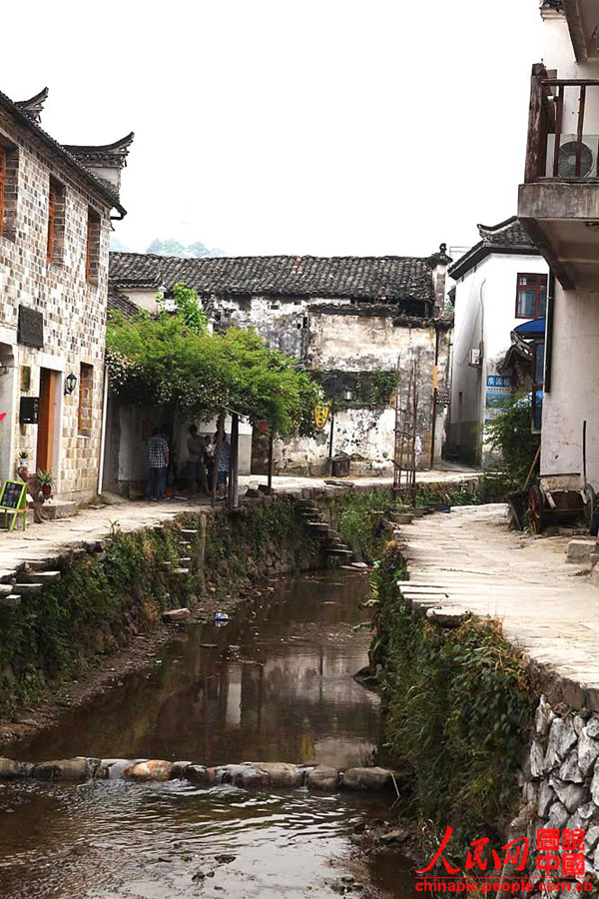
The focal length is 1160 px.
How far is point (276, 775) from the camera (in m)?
8.594
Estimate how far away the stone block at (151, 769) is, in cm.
854.7
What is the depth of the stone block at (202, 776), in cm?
853.9
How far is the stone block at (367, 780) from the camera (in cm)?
845.3
